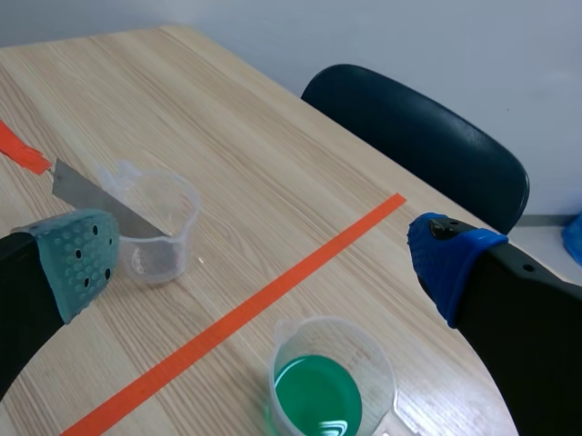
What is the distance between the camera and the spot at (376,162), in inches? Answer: That's 23.2 in.
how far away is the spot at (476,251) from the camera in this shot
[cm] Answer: Roughly 8.5 cm from the viewpoint.
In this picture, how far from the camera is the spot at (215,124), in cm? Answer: Somewhere near 58.1 cm.
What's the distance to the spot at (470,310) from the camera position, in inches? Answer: 3.5 in from the camera.
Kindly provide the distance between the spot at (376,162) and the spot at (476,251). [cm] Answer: I get 52.2 cm.
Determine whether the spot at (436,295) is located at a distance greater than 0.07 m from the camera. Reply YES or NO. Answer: YES
